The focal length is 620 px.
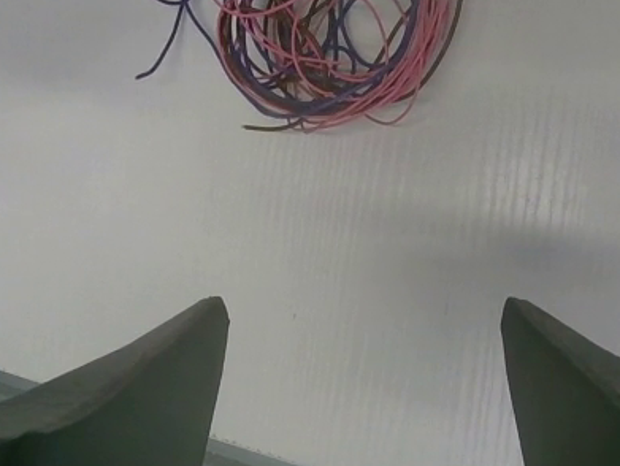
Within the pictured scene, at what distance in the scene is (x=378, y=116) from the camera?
266 millimetres

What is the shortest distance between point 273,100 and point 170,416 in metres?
0.18

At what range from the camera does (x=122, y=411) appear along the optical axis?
9.0 cm

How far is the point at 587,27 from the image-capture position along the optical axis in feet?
0.75

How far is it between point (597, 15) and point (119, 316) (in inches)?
10.52

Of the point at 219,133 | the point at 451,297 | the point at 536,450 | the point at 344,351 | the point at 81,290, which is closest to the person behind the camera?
the point at 536,450

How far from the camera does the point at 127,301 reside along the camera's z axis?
0.33 meters

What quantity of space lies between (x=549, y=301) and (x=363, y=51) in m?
0.13

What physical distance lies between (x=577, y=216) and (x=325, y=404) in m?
0.14

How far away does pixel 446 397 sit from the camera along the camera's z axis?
10.19 inches

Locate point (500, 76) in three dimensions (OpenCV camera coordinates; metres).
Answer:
(0.076, -0.063, 0.243)

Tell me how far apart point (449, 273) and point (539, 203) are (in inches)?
1.84

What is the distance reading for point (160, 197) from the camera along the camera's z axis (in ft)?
1.05

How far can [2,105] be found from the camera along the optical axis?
363mm

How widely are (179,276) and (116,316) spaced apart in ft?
0.15

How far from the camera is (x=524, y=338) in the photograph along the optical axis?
5.01 inches

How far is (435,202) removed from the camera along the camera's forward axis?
0.843ft

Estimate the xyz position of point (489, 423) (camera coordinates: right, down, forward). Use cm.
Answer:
(7.5, 8.0, 25.1)

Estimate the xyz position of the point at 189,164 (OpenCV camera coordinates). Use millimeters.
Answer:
(-58, -34, 310)

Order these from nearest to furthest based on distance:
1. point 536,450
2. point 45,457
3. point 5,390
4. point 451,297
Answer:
point 45,457
point 536,450
point 451,297
point 5,390

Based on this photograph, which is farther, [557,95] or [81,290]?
[81,290]

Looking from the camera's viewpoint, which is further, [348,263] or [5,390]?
[5,390]

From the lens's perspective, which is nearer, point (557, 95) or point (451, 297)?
point (557, 95)
